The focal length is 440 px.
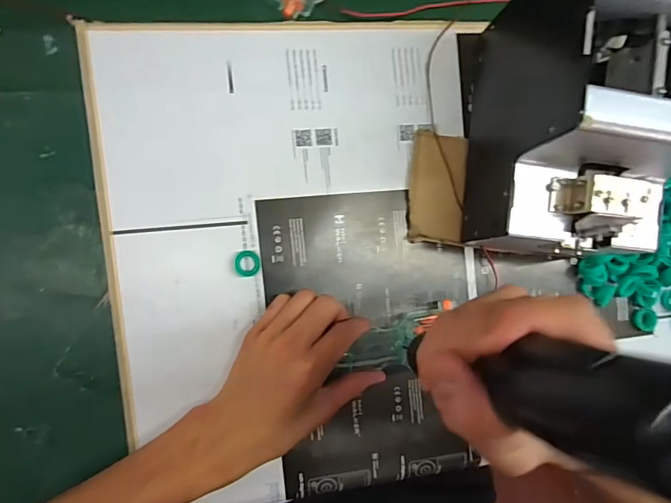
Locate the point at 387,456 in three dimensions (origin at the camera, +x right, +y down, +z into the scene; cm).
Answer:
(4.5, 18.2, 37.7)

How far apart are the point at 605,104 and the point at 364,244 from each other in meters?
0.195

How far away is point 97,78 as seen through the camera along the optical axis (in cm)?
34.8

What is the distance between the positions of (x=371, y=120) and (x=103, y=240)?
0.787 ft

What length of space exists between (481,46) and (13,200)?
15.74 inches

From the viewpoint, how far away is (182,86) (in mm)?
363

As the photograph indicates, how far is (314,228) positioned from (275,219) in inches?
1.32

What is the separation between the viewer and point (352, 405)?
1.234ft

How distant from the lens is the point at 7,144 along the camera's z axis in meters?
0.338

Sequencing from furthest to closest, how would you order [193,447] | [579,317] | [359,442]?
[359,442] > [193,447] > [579,317]

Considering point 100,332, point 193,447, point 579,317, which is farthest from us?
point 100,332

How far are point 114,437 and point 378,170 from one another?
306 mm

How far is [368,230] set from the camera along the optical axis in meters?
0.385

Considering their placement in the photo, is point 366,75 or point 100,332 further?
point 366,75

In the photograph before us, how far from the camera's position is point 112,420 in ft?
1.101

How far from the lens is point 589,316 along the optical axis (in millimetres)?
169

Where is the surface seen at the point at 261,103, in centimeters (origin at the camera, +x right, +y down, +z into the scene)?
(-6.1, -12.1, 37.4)

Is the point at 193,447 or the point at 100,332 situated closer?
the point at 193,447

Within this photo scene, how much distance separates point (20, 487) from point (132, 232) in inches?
8.24

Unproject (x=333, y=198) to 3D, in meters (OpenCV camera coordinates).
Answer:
(-0.002, -0.044, 0.380)

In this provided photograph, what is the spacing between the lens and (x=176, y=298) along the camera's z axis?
34.9 cm

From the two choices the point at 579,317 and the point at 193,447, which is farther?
the point at 193,447

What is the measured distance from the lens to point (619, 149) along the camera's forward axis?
318 millimetres
